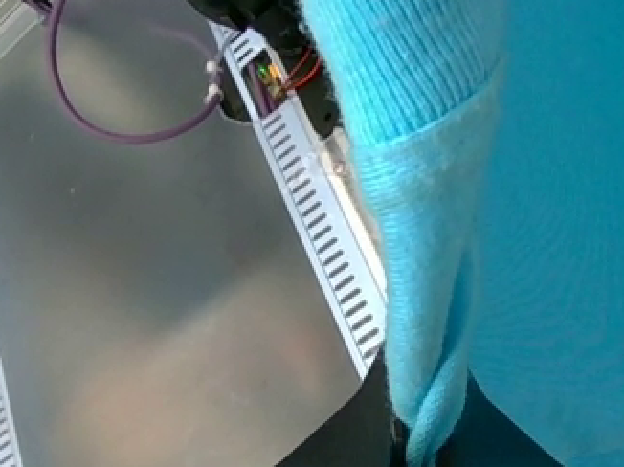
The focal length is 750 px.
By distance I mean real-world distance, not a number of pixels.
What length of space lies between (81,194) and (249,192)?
0.204 meters

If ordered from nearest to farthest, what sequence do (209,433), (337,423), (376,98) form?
(376,98) < (337,423) < (209,433)

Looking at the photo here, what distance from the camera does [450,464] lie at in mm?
80

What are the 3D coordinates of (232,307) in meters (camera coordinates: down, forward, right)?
(0.057, 0.591, -0.059)

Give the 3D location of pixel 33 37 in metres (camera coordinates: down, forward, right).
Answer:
(-0.205, 0.839, -0.287)

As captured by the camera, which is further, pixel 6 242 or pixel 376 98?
pixel 6 242

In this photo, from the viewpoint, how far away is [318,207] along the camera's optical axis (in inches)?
22.06

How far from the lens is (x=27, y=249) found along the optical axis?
2.499 feet

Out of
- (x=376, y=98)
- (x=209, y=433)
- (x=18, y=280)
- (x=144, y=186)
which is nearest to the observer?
(x=376, y=98)

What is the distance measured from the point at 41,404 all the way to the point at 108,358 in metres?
0.089

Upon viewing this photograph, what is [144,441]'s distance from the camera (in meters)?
0.613

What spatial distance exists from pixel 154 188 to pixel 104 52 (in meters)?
0.173

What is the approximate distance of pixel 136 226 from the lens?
2.220 feet

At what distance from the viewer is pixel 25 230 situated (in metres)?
0.770

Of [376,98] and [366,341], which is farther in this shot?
[366,341]

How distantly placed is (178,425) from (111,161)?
257 millimetres

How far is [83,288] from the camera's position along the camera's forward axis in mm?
699

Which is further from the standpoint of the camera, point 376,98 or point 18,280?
point 18,280

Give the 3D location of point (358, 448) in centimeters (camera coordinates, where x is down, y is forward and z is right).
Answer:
(2.5, 8.7, 0.6)

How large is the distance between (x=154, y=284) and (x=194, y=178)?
0.093 m

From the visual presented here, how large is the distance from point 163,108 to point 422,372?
0.639m

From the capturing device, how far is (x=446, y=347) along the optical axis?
8.2cm

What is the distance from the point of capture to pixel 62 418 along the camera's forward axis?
0.676m
